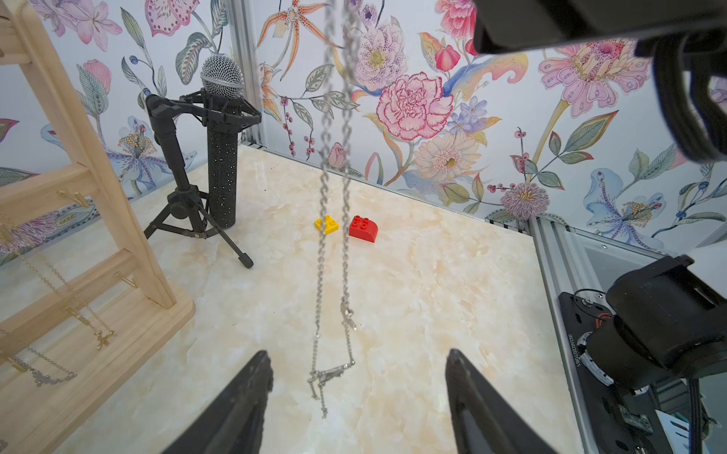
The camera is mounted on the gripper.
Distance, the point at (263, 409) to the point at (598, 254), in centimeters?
Around 64.4 centimeters.
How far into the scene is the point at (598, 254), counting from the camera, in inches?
19.5 inches, roughly.
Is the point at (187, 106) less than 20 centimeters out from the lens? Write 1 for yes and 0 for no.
0
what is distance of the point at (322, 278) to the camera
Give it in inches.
Its depth is about 14.8 inches.
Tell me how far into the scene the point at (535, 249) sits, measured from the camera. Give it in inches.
The camera is 19.0 inches from the point at (535, 249).
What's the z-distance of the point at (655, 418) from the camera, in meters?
I'd say 0.280 meters.
